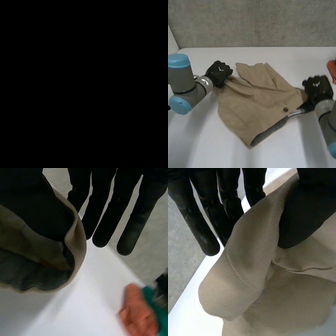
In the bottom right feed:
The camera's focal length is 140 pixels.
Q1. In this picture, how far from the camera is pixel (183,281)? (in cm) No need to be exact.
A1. 50 centimeters

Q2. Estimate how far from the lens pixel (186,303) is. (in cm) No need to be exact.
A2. 40 centimeters

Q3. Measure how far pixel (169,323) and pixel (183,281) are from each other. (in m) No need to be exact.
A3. 0.14 meters

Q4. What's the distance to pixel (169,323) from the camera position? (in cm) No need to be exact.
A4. 42 centimeters

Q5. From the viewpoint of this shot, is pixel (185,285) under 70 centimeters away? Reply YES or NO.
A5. YES

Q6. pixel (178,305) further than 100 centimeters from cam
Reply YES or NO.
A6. NO

